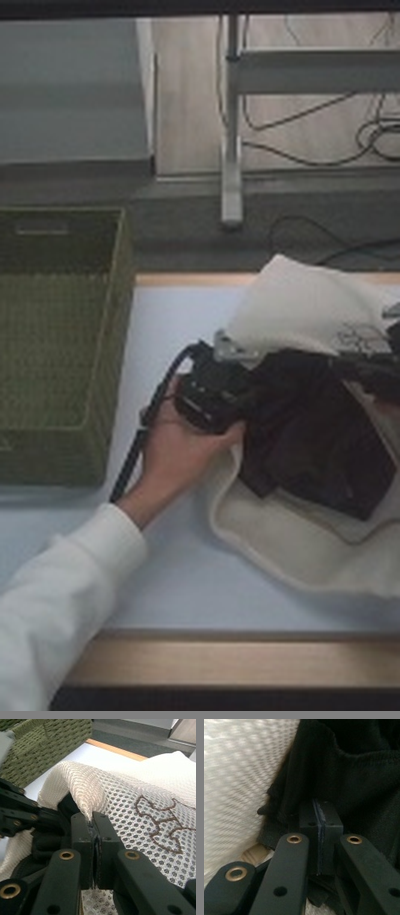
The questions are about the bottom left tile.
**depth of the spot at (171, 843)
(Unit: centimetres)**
13.9

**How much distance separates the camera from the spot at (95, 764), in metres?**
0.410

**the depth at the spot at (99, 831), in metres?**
0.087

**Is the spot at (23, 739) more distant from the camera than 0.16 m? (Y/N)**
Y

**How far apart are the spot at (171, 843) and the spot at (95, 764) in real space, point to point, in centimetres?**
31.2

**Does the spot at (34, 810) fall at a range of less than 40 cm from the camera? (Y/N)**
Y

